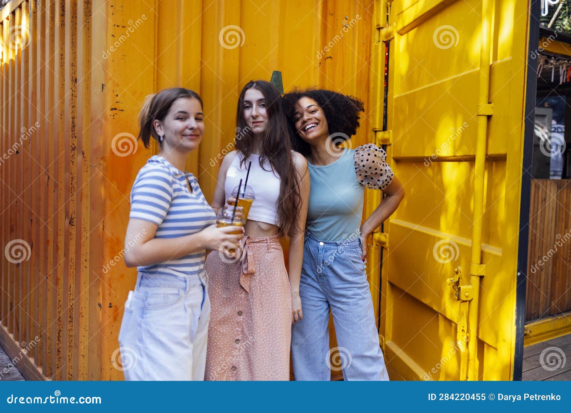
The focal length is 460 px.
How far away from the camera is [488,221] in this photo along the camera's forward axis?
2076 mm

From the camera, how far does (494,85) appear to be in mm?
2016

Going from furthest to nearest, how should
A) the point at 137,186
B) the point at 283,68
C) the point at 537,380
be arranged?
1. the point at 537,380
2. the point at 283,68
3. the point at 137,186

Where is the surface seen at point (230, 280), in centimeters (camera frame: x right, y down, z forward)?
(-24, 33, 205)

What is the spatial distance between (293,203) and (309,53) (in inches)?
42.4

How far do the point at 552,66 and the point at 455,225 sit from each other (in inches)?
141

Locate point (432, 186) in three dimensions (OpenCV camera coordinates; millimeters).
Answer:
(783, -106, 2467)

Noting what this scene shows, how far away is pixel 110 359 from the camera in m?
2.26

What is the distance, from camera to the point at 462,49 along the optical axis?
7.34 feet

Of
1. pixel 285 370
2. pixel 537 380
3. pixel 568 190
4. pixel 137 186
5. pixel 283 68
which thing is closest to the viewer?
pixel 137 186

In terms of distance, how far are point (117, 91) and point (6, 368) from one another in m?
2.58

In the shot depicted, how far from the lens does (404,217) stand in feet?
8.95

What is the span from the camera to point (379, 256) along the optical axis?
2.92 metres

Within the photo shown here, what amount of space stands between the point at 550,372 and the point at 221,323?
283 cm

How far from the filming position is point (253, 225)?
208 centimetres

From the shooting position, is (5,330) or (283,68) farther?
(5,330)

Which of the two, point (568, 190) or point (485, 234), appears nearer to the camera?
point (485, 234)

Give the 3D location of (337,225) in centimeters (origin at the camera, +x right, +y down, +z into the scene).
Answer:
(25, 9, 224)

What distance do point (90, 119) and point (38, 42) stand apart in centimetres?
118

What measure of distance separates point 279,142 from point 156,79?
2.38 feet

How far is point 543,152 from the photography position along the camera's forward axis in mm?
7109

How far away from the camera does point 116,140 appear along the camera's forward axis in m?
2.21

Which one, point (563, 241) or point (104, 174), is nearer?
point (104, 174)
